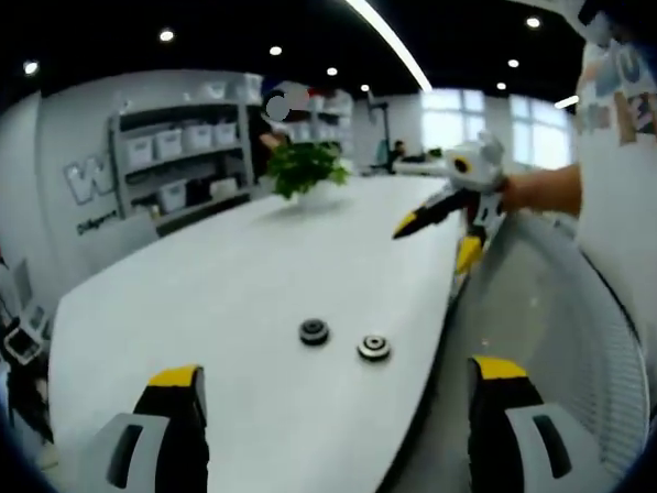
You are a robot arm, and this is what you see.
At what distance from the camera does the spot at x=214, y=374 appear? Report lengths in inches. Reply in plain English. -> The distance from the camera to the spot at x=214, y=374 is 9.8 in.
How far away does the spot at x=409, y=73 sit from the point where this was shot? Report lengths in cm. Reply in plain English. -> The camera is separated from the spot at x=409, y=73 by 381.9 cm.
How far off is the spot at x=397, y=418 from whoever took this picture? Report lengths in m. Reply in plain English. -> Looking through the camera, the spot at x=397, y=418 is about 0.187 m away.
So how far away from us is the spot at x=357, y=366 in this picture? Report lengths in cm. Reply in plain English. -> The camera sees the spot at x=357, y=366 at a depth of 25.8 cm.
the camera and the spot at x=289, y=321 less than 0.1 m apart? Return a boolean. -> false
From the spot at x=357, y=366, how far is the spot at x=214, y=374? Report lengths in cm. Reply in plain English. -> A straight line from the spot at x=357, y=366 to the spot at x=214, y=374 would be 18.9 cm long.
